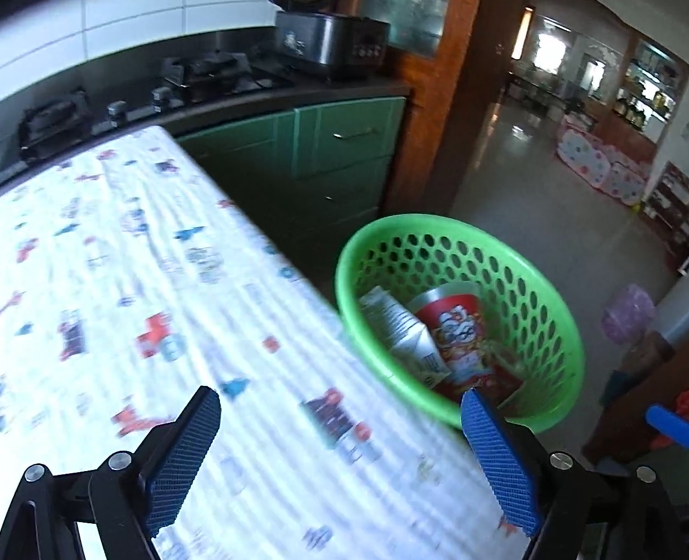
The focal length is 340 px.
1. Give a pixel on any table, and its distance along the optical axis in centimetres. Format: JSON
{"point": [65, 296], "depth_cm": 23.1}
